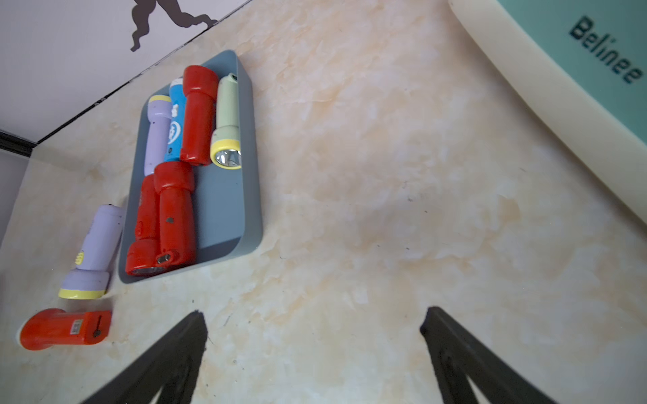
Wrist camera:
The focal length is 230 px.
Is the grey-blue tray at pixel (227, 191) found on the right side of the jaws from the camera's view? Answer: No.
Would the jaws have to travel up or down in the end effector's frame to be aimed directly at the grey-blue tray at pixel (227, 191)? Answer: down
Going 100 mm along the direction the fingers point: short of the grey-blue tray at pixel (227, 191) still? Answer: Yes.
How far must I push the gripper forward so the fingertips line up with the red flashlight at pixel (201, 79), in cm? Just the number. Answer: 27.5
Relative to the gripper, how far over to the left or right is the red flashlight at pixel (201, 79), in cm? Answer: 15.9 left
